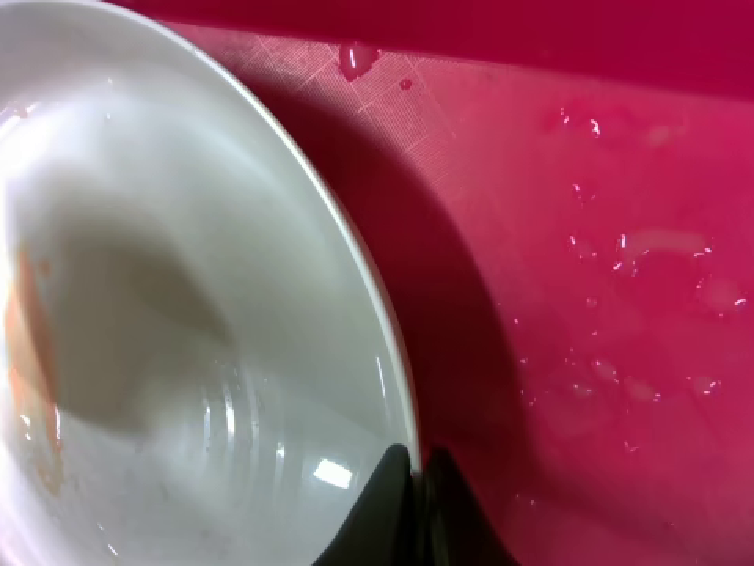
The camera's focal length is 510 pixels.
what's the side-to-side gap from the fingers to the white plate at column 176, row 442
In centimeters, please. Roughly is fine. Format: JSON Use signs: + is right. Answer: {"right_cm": -6}
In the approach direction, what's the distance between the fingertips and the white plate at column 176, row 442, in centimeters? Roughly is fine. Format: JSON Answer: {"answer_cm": 3}
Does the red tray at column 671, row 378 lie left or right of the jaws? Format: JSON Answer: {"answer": "right"}
